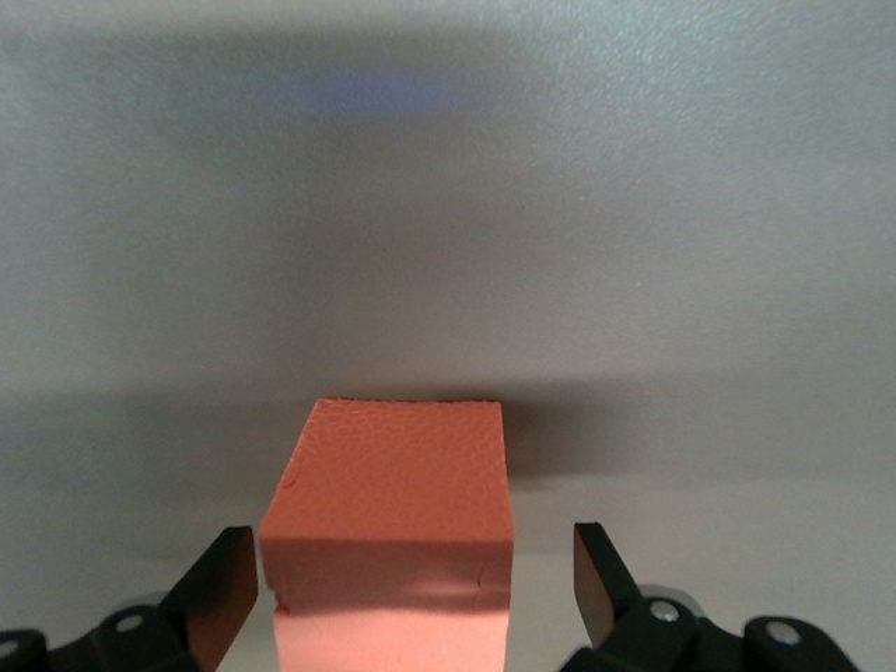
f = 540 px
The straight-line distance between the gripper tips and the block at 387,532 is 4.4cm.
